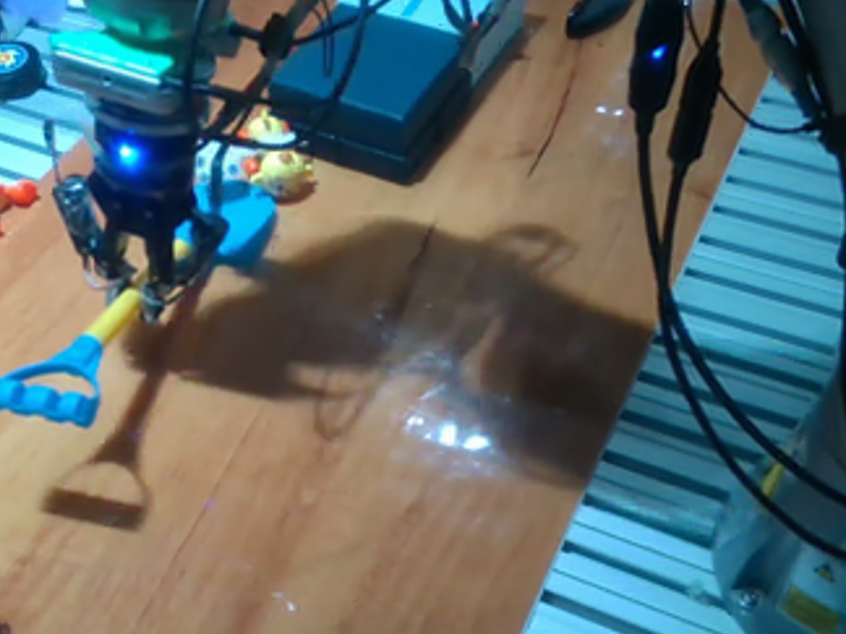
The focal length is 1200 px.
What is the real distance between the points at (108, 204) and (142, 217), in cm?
2.8
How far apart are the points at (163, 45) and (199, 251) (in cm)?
16.1
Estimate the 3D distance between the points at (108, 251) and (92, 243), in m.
0.015
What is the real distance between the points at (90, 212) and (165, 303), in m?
0.091
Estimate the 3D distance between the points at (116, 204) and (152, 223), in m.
0.030
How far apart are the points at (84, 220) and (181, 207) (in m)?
0.088
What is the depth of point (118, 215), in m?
0.895
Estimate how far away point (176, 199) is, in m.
0.884
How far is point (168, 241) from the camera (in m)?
0.926
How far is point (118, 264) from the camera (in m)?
0.940
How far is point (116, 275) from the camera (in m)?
0.938
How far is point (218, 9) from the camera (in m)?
0.798
